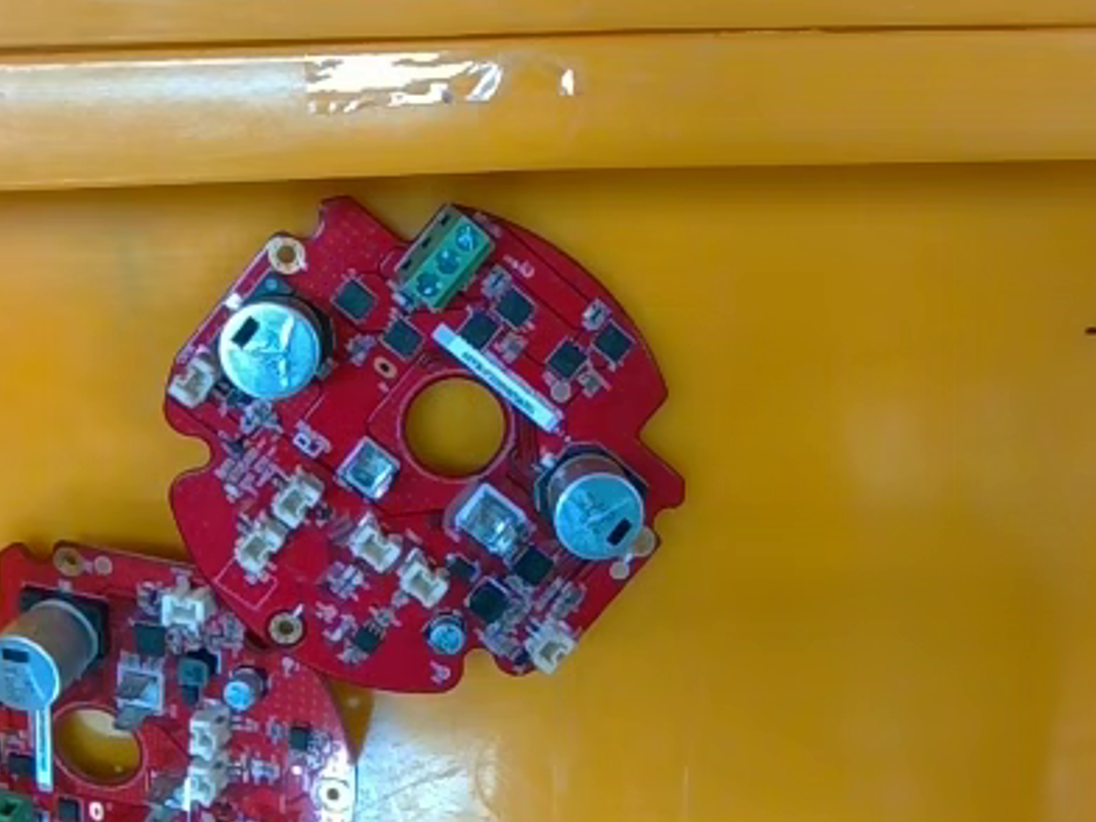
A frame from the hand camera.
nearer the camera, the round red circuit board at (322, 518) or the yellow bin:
The yellow bin.
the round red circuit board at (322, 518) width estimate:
3.6 in.
